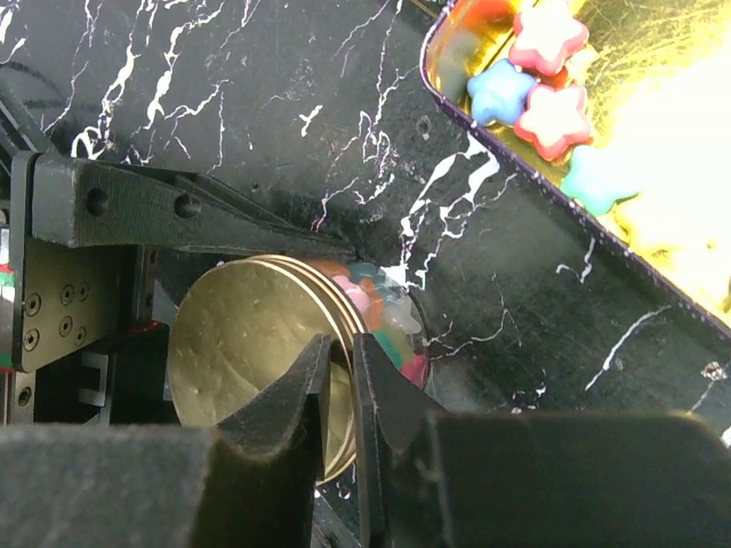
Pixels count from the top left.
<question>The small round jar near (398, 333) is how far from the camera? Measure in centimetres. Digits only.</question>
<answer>18.6</answer>
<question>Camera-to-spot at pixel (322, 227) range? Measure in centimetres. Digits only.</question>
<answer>22.7</answer>
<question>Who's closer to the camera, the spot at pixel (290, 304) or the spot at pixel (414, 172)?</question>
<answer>spot at pixel (290, 304)</answer>
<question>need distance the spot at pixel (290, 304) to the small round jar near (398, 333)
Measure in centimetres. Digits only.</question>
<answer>4.8</answer>
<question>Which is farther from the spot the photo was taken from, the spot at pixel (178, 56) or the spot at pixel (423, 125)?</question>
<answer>spot at pixel (178, 56)</answer>
